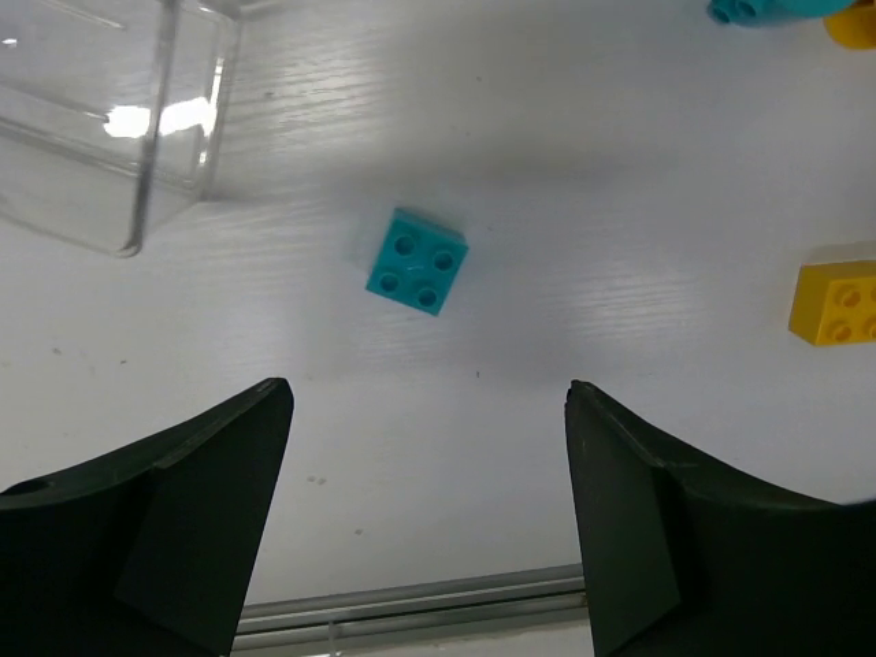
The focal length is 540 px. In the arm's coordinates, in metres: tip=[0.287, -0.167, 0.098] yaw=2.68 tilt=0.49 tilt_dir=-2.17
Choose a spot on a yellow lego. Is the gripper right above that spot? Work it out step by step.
Yellow lego: at (835, 300)
Spot straight below the gripper: (411, 307)
Offset right in the image ≈ 0.178 m
Offset up in the image ≈ 0.001 m
Image right, in the arm's axes = (cos(yaw), sin(yaw)) = (cos(2.68), sin(2.68)) = (-0.895, 0.445)
Image up, in the arm's axes = (-sin(yaw), cos(yaw)) = (-0.445, -0.895)
Move = offset right × image right + offset up × image up = 0.178 × (-0.895, 0.445) + 0.001 × (-0.445, -0.895) = (-0.160, 0.078) m
New position = tip + move = (0.287, -0.167) + (-0.160, 0.078) = (0.127, -0.089) m
Length of the move = √((-0.160)² + 0.078²) = 0.178 m
Lined up (within 0.02 m)? 0.178 ≥ 0.02, so no
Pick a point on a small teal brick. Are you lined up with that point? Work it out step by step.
Small teal brick: at (420, 256)
Spot straight below the gripper: (411, 307)
Offset right in the image ≈ 0.004 m
Offset up in the image ≈ 0.021 m
Image right, in the arm's axes = (cos(yaw), sin(yaw)) = (cos(2.68), sin(2.68)) = (-0.895, 0.445)
Image up, in the arm's axes = (-sin(yaw), cos(yaw)) = (-0.445, -0.895)
Move = offset right × image right + offset up × image up = 0.004 × (-0.895, 0.445) + 0.021 × (-0.445, -0.895) = (-0.013, -0.017) m
New position = tip + move = (0.287, -0.167) + (-0.013, -0.017) = (0.274, -0.184) m
Length of the move = √((-0.013)² + (-0.017)²) = 0.021 m
Lined up (within 0.02 m)? 0.021 ≥ 0.02, so no
